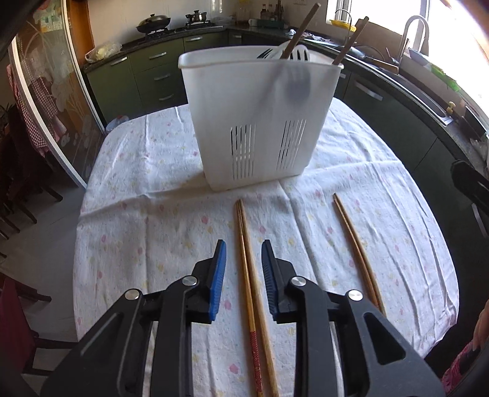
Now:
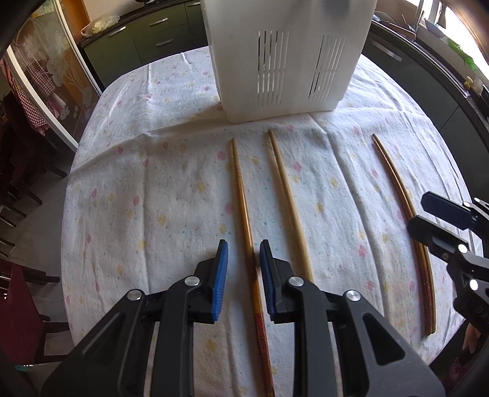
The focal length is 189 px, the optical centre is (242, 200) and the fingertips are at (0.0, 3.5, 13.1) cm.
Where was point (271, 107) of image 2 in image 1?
[245, 179]
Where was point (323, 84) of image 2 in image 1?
[288, 157]
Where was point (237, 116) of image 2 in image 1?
[217, 187]
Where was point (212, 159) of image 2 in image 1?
[197, 223]
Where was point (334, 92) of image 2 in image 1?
[300, 160]
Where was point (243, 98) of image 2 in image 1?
[221, 174]
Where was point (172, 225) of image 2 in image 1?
[168, 272]
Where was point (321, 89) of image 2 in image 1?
[287, 162]
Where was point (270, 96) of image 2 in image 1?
[243, 172]
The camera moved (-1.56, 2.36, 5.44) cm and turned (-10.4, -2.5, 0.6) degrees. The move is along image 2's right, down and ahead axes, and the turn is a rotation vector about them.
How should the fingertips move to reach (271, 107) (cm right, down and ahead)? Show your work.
Match in image 1: (245, 179)
Lens distortion: too large to triangulate
Depth by eye ≈ 16.7 cm
Right of the camera ≈ 2.8 cm
Down from the camera ≈ -9.0 cm
From the fingertips = (right, down, depth) - fingertips = (2.8, -9.0, 16.7) - (0.0, 3.5, 13.1) = (2.8, -12.5, 3.6) cm
Between the fingers? no
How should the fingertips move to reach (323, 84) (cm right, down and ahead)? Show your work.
Match in image 1: (288, 157)
Lens distortion: too large to triangulate
Depth by eye ≈ 14.4 cm
Right of the camera ≈ 7.8 cm
Down from the camera ≈ -11.2 cm
From the fingertips = (right, down, depth) - fingertips = (7.8, -11.2, 14.4) - (0.0, 3.5, 13.1) = (7.8, -14.7, 1.3) cm
Between the fingers? no
